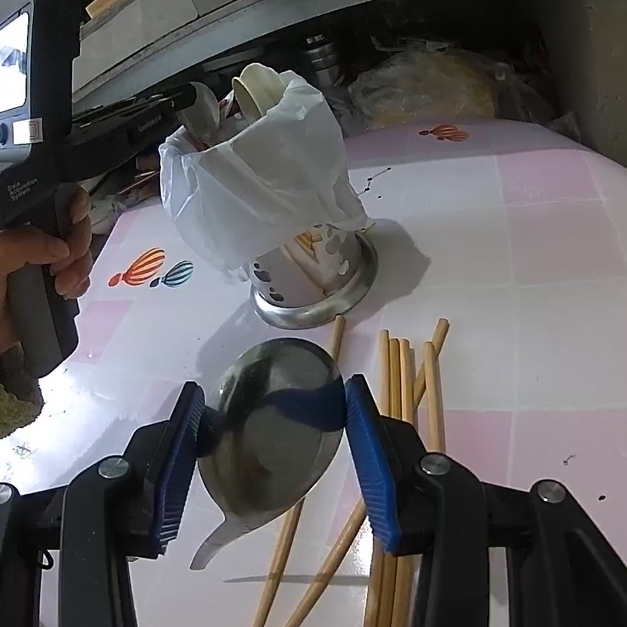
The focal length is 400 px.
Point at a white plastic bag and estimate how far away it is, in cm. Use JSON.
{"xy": [241, 197], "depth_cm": 23.9}
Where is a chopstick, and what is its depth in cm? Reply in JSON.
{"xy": [281, 559], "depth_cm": 20.4}
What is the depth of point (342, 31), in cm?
70.7
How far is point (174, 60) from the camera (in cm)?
41.7
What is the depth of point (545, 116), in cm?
44.8
